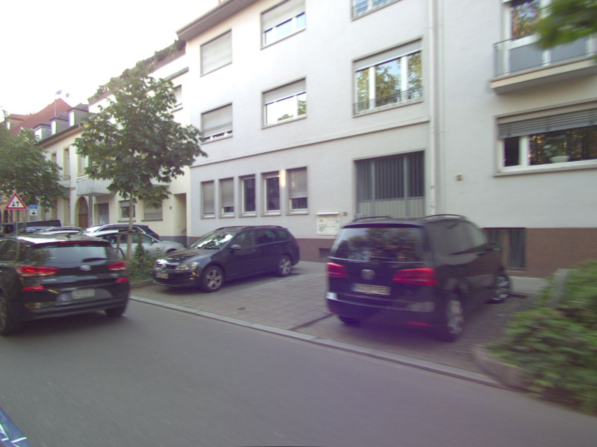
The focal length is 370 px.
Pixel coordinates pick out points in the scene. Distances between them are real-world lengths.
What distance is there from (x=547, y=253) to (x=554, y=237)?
0.39m

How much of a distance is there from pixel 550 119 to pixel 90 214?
26274mm

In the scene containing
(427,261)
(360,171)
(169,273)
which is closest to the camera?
(427,261)

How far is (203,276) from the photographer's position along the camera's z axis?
841cm

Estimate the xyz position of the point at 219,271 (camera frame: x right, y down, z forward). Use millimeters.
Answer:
(-1885, 1115, 8760)

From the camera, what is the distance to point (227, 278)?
908 cm

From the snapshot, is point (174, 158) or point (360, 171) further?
point (360, 171)

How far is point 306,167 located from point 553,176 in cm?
754

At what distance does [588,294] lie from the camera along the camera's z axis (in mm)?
4305

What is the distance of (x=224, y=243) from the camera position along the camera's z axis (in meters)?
10.9

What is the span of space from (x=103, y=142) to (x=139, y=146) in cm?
268

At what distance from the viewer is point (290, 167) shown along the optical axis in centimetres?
1414

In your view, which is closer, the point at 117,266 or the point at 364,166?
the point at 117,266

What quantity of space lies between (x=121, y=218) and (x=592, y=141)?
2358cm

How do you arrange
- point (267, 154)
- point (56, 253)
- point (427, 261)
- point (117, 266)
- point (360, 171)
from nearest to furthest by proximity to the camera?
point (427, 261) → point (56, 253) → point (117, 266) → point (360, 171) → point (267, 154)

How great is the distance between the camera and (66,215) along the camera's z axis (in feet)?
94.8

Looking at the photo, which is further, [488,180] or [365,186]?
[365,186]

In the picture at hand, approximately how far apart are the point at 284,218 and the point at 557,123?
879cm

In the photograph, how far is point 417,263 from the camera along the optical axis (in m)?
4.48

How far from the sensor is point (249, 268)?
9.52 m

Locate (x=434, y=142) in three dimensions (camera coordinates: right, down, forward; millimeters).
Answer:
(3816, -2240, 10677)

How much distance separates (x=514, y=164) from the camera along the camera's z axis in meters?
9.67

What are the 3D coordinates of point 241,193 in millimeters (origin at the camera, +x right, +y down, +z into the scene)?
(-2493, -1267, 16054)
